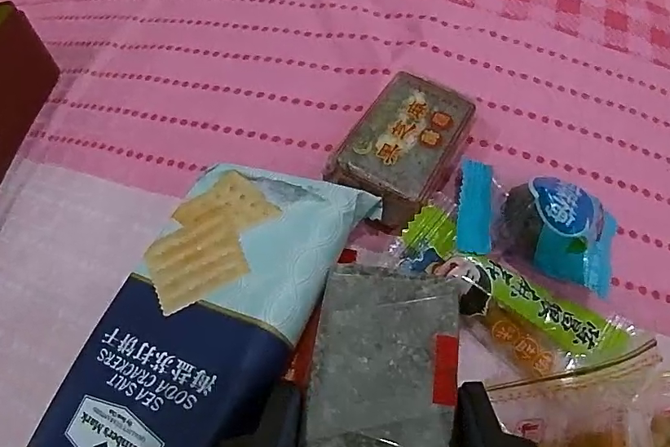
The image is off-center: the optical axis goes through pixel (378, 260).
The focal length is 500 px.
Operator: Where in 3D space is the blue wrapper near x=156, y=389, relative to the camera? Use the camera axes x right, y down, z forward and give the answer in cm.
Robot: [-5.4, 3.0, 11.1]
